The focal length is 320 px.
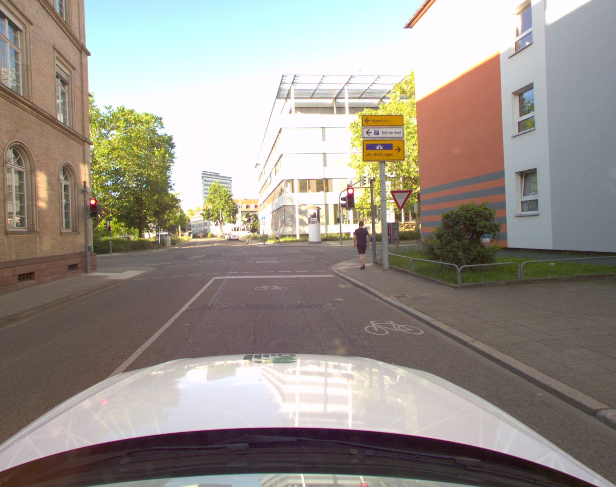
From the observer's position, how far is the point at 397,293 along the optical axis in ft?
26.7

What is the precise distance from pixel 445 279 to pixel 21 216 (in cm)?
1287

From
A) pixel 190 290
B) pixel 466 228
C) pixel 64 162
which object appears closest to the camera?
pixel 190 290

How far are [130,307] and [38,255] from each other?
19.3 ft

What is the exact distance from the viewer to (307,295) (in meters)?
8.03

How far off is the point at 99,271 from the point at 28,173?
554 centimetres

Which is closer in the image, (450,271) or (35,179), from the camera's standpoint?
(450,271)

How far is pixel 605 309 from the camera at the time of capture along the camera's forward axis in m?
5.86

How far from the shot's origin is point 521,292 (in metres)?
7.43

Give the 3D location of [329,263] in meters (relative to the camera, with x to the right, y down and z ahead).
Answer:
(0.91, 0.92, 15.73)

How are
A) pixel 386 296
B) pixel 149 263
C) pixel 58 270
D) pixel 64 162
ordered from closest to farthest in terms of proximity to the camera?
pixel 386 296, pixel 58 270, pixel 64 162, pixel 149 263

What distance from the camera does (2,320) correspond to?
568 cm

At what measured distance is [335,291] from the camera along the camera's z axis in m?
8.74

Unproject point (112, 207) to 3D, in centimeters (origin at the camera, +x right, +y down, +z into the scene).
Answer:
(-2122, -378, 3217)

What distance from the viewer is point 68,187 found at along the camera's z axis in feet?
40.2

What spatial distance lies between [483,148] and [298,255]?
10.9 m

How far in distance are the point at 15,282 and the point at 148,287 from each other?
12.4ft

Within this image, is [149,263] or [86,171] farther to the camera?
[149,263]

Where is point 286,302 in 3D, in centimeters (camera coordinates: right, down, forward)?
(-53, 128, 716)

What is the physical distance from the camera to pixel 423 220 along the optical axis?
18.0m

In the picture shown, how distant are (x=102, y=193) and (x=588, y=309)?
35.7 meters

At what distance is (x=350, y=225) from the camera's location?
49.2 metres

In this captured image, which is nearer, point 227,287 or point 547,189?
point 227,287
